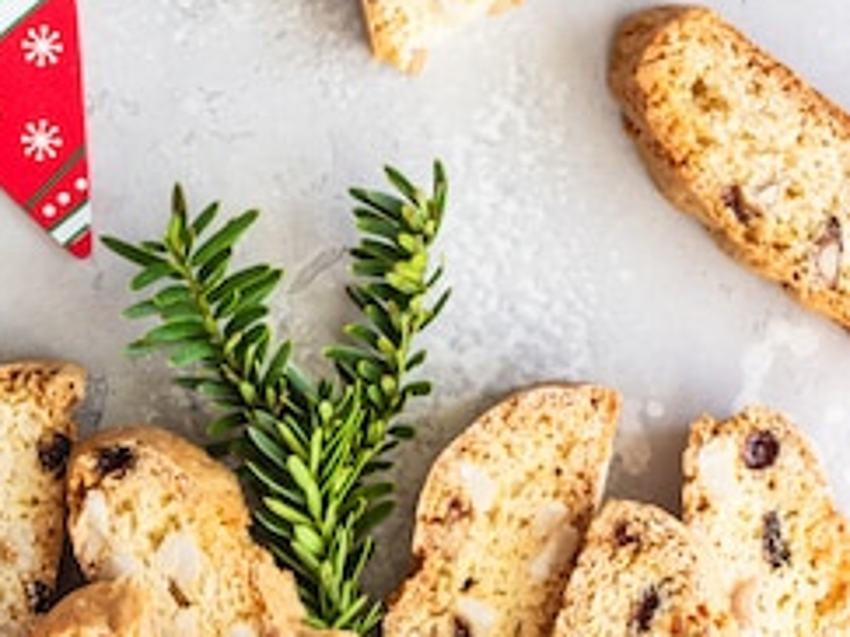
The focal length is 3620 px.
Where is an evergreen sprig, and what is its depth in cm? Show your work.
Pixel: (295, 407)
Endpoints: (253, 211), (348, 624)
Apparent size = √((348 − 253)² + (624 − 211)²) = 424 px
Real size ≈ 7.8 cm
Distance from the camera = focal length × real size / apparent size = 3620 × 7.8 / 424 = 66.6 cm
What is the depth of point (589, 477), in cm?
67.8
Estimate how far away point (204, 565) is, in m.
0.666
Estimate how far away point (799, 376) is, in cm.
68.9
